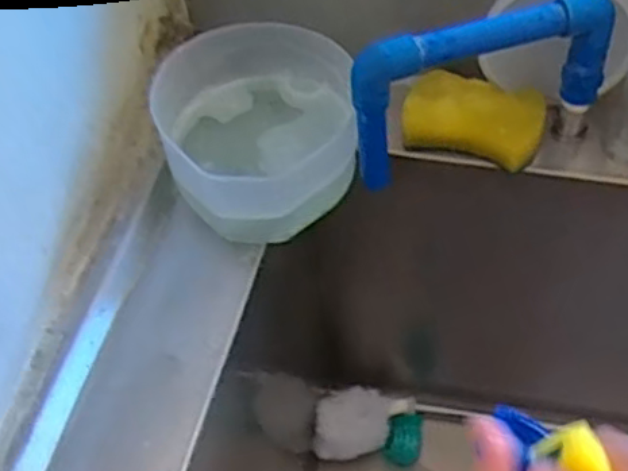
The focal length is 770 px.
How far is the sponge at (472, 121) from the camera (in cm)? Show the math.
Edges: (402, 104), (543, 136)
Physical span ≈ 10.8 cm
Span in the image = √((543 − 402)² + (136 − 104)²) = 145 px
Depth = focal length × physical span / span in the image = 770 × 10.8 / 145 = 57.4 cm
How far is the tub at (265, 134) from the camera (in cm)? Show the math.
Edges: (253, 22), (253, 243)
Physical span ≈ 15.6 cm
Span in the image = 243 − 22 = 221 px
Depth = focal length × physical span / span in the image = 770 × 15.6 / 221 = 54.4 cm
